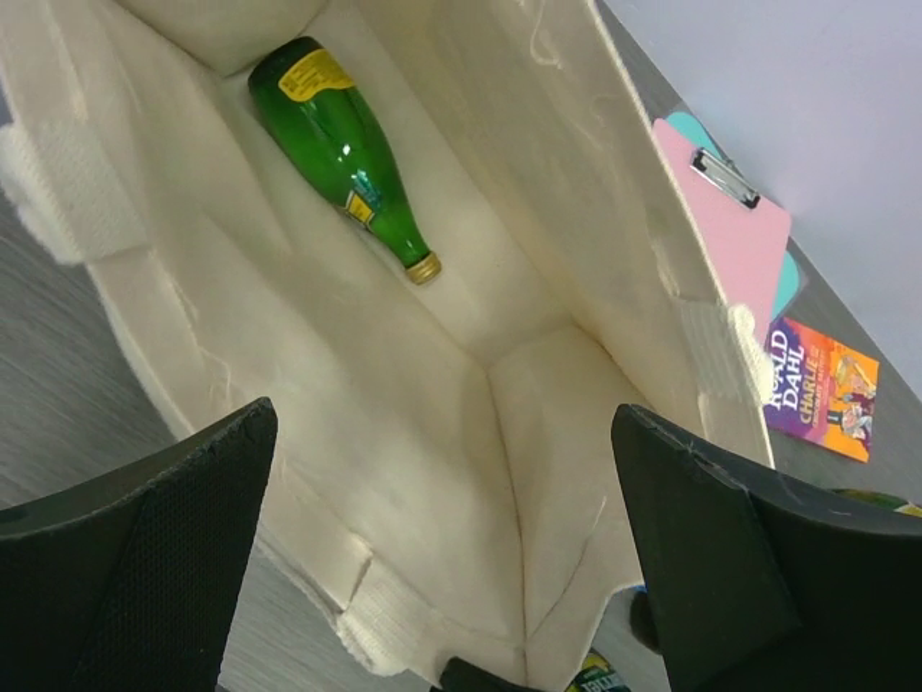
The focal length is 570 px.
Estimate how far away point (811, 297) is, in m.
0.685
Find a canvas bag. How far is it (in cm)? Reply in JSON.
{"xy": [542, 310], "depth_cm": 48.1}
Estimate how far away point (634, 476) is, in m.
0.136
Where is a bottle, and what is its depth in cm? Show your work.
Location: (311, 107)
Endpoints: (272, 54), (437, 274)
Apparent size = sqrt((437 - 272)^2 + (274 - 54)^2) = 275 px
Physical size ≈ 18.9 cm
Distance = focal length * physical size / apparent size = 570 * 18.9 / 275 = 39.2 cm
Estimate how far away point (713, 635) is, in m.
0.096
